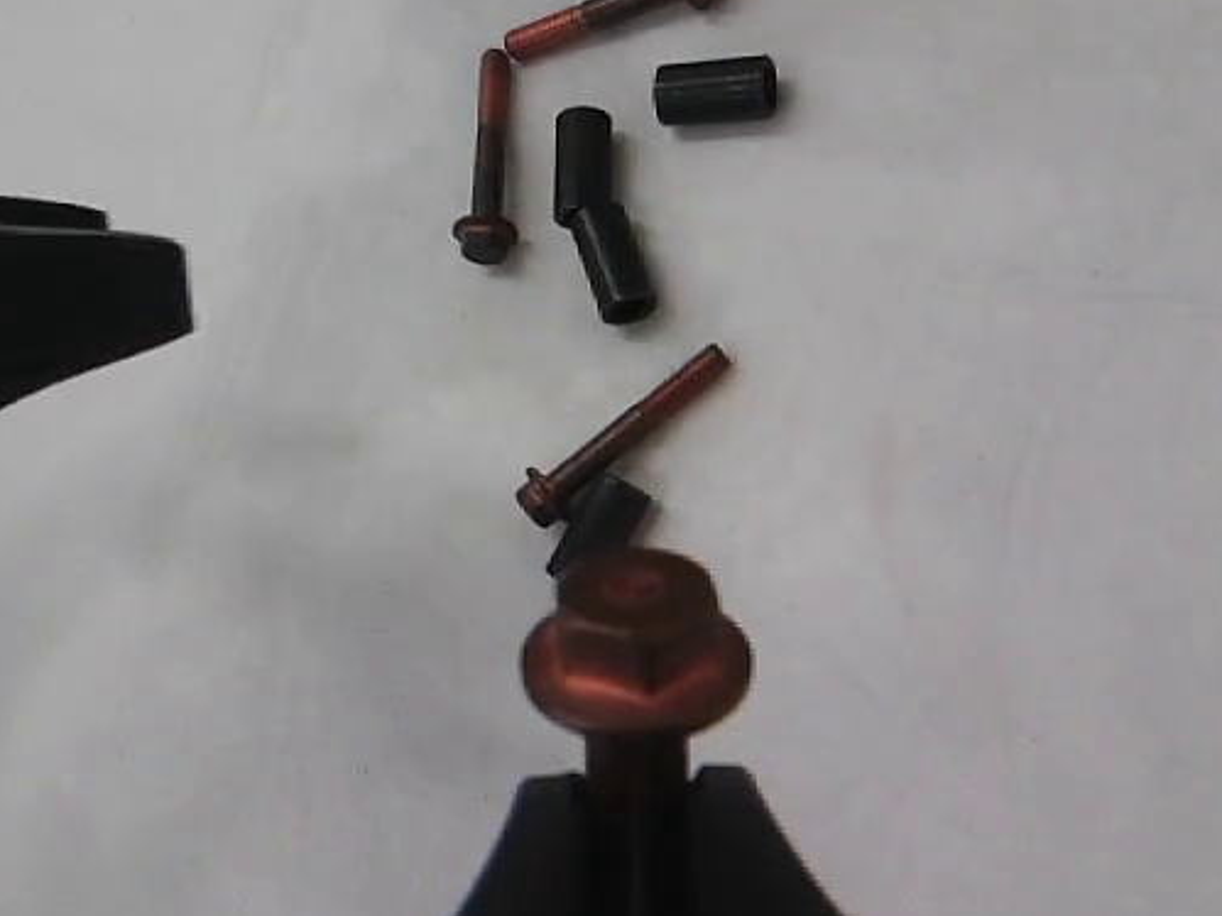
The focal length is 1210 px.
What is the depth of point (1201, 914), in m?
0.270
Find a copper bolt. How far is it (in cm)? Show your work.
Location: (547, 491)
Endpoints: (527, 510), (712, 346)
Size in pixels = sqrt((712 - 527)^2 + (510 - 346)^2) = 247 px
Physical size ≈ 6.8 cm
Distance from the camera = focal length * physical size / size in pixels = 1210 * 6.8 / 247 = 33.3 cm
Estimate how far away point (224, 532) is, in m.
0.389
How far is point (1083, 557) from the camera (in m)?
0.291
